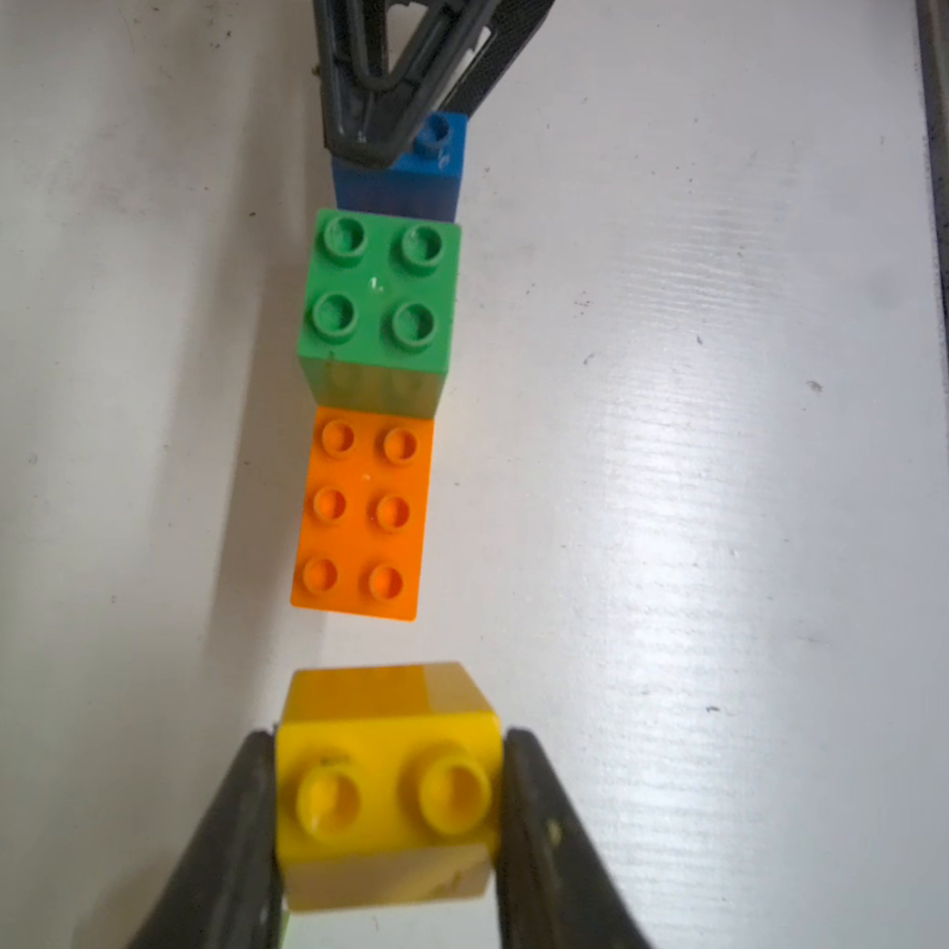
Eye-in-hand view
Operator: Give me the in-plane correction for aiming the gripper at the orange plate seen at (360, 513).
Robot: left 0.008 metres; up 0.000 metres
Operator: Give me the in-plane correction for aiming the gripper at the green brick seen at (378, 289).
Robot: left 0.003 metres; up 0.051 metres
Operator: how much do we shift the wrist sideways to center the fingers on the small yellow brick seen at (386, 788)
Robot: left 0.001 metres
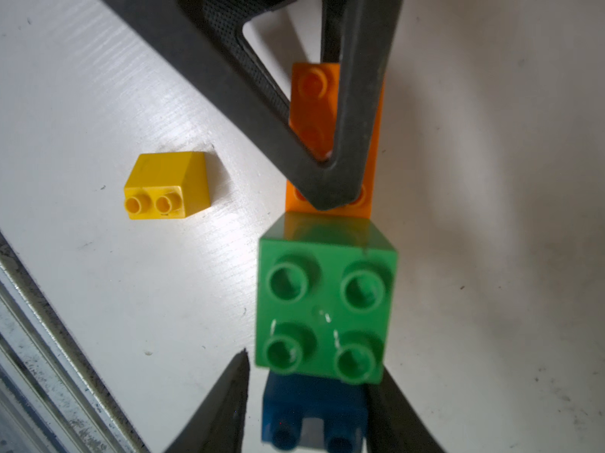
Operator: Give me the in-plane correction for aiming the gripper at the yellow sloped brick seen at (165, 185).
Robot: left 0.067 metres; up 0.047 metres
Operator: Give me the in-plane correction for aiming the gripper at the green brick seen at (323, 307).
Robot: right 0.006 metres; up 0.041 metres
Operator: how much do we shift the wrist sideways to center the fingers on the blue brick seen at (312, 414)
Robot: right 0.004 metres
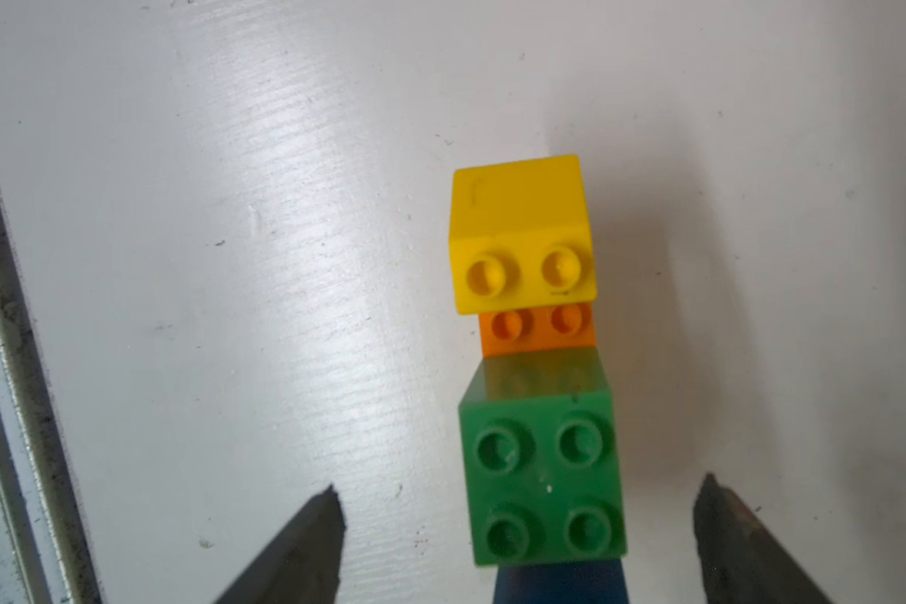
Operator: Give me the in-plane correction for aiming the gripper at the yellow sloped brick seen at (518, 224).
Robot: right 0.002 metres; up 0.033 metres
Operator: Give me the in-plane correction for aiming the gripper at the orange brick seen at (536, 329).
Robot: right 0.007 metres; up 0.004 metres
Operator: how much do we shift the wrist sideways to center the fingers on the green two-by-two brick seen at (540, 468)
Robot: right 0.007 metres
